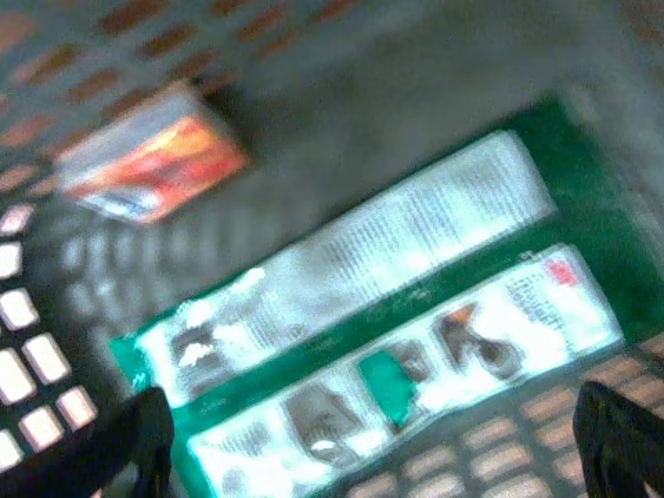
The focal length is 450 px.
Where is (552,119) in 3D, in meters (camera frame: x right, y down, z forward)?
(0.117, -0.069, 0.228)

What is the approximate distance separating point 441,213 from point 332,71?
0.323 feet

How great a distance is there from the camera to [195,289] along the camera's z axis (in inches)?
10.67

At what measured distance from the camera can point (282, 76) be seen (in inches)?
9.78

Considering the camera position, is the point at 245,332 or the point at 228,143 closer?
the point at 228,143

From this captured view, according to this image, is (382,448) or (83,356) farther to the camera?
(83,356)

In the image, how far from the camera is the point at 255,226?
0.864ft

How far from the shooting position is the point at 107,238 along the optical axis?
280 mm

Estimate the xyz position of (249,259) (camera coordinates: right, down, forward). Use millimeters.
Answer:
(-47, 6, 265)

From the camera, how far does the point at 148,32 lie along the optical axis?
18.3cm

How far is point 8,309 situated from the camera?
0.259 metres

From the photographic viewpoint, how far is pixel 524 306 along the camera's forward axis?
23.3 cm

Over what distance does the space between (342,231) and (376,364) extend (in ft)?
0.250

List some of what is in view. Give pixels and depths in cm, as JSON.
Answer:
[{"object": "flat green-and-white pack", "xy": [389, 305], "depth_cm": 24.6}]

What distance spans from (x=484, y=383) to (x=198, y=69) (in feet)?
0.716

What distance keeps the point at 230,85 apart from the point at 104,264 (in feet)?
0.432

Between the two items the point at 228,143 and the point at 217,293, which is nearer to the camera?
the point at 228,143

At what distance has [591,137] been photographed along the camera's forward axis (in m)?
0.225
